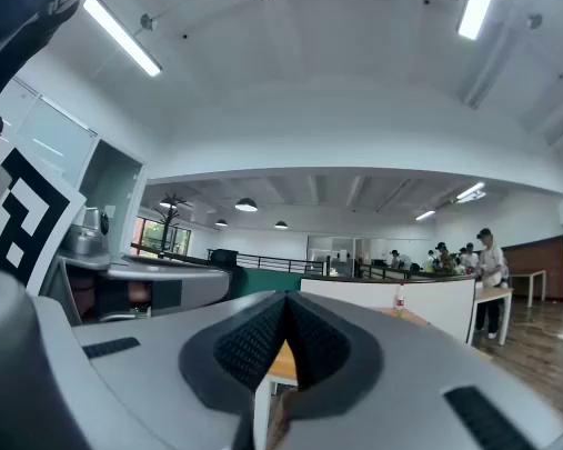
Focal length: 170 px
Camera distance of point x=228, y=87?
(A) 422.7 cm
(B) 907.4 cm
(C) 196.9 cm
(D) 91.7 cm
C
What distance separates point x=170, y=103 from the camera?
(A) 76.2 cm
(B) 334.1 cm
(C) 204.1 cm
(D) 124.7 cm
C
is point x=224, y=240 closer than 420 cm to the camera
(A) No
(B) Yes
A
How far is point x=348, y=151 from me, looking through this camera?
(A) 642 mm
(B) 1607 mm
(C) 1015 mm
B
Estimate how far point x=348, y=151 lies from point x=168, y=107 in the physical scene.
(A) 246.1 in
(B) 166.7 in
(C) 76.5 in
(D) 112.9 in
D
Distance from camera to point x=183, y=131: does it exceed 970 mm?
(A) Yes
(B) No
A
